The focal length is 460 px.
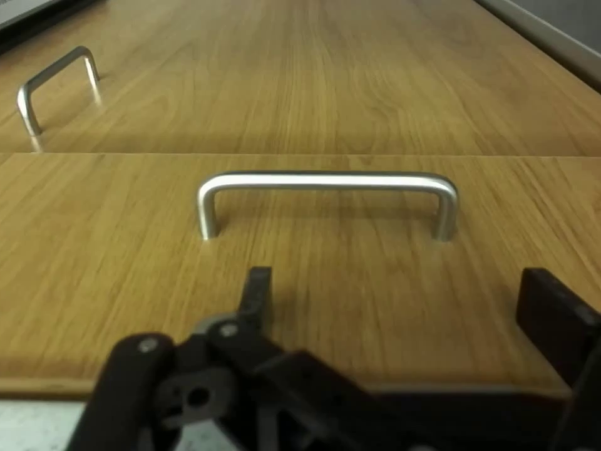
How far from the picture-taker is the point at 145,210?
23.1 cm

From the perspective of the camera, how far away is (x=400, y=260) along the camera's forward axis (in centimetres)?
20.1

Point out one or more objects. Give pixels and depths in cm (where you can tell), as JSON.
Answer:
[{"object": "drawer", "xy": [301, 276], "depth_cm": 19.3}, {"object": "door handle", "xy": [58, 66]}]

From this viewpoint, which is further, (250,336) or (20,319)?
(20,319)

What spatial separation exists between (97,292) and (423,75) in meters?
0.34

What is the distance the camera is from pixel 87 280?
19.2 centimetres

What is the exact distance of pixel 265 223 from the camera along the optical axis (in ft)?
0.73

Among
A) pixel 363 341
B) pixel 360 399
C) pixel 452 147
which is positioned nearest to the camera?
pixel 360 399

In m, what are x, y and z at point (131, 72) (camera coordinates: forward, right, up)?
(0.414, -0.152, 0.137)

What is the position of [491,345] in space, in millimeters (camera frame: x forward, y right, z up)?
(165, 69, -43)

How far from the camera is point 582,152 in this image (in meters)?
0.30

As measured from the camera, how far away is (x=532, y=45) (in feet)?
1.58

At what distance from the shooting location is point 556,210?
0.757 feet

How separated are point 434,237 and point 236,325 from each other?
0.408 feet

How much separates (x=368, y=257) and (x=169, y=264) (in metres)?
0.09

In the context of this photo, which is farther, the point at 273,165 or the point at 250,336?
the point at 273,165

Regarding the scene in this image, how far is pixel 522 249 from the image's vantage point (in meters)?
0.21

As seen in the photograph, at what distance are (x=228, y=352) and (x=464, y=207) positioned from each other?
0.540ft
